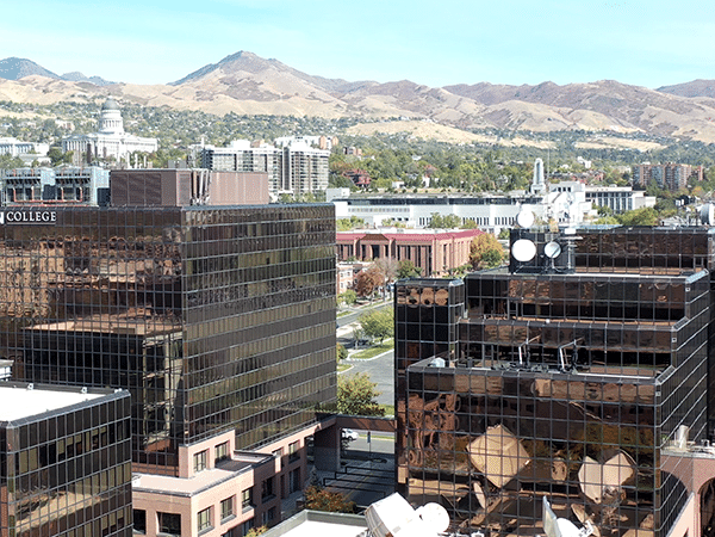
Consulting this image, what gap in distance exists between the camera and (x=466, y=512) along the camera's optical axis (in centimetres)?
6067

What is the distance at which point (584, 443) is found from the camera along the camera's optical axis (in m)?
58.2

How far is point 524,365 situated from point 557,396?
19.0 feet

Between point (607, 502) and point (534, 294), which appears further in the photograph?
point (534, 294)

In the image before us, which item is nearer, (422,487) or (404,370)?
(422,487)

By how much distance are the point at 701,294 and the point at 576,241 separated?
9241mm

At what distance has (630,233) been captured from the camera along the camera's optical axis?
76587 mm

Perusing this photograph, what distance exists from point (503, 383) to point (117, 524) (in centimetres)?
2079

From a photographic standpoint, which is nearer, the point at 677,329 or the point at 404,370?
the point at 677,329

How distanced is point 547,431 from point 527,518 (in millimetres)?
4397

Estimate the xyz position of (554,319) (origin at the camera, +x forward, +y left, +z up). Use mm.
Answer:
(68074, -10915, -2804)

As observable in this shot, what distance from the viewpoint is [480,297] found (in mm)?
69549

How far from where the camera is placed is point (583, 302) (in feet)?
221

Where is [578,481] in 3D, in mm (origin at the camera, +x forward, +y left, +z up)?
(58343, -10481, -10089)

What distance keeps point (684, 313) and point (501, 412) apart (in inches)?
511

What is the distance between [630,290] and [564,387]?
34.3 ft

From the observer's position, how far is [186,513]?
76.5m

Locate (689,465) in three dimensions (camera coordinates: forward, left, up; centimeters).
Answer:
(6535, -1759, -1046)

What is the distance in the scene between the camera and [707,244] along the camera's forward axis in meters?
75.2

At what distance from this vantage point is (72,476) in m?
58.5

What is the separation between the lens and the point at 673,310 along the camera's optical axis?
217ft
